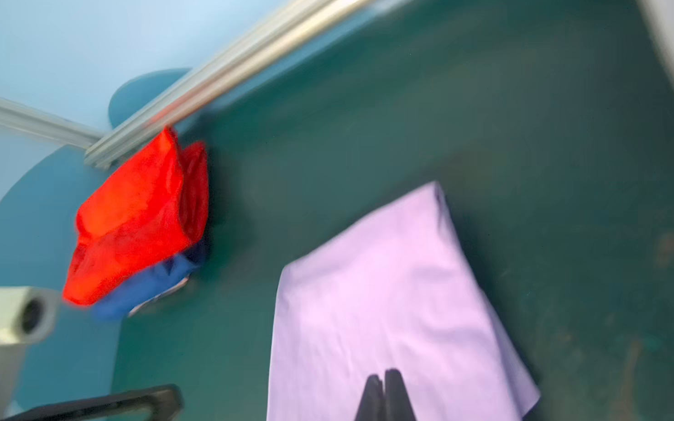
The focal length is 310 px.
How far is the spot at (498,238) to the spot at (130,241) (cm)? 48.6
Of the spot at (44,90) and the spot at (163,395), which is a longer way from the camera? spot at (44,90)
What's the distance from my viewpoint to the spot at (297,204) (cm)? 39.4
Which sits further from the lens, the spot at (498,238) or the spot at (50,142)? spot at (50,142)
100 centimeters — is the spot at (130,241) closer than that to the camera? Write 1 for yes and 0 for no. 1
